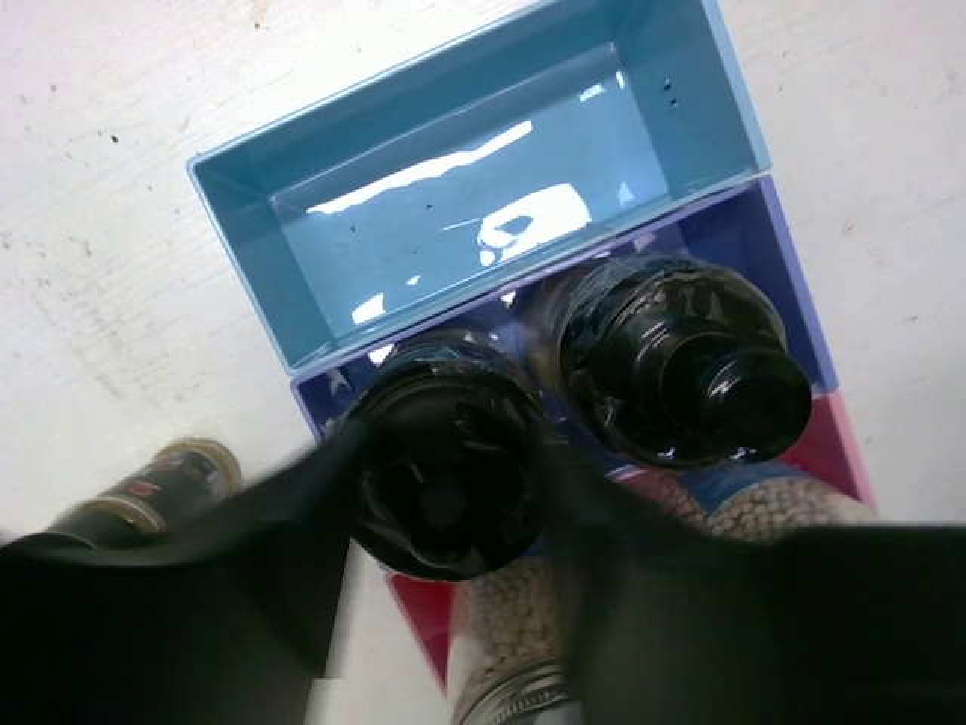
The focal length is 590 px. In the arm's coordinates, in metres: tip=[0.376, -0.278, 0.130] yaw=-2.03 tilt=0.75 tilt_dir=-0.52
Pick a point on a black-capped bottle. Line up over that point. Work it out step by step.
Black-capped bottle: at (449, 481)
Going straight down, the gripper lands at: (450, 433)
Gap right in the image ≈ -0.001 m
Gap up in the image ≈ -0.013 m
Image right, in the arm's axes = (cos(yaw), sin(yaw)) = (cos(-2.03), sin(-2.03)) = (-0.443, -0.896)
Image up, in the arm's axes = (-sin(yaw), cos(yaw)) = (0.896, -0.443)
Move = gap right × image right + gap up × image up = -0.001 × (-0.443, -0.896) + (-0.013) × (0.896, -0.443) = (-0.011, 0.007) m
Target = tip + move = (0.376, -0.278) + (-0.011, 0.007) = (0.365, -0.271) m
Distance to move = √((-0.011)² + 0.007²) = 0.013 m
Lined up before moving (within 0.02 m)? 0.013 < 0.02, so yes
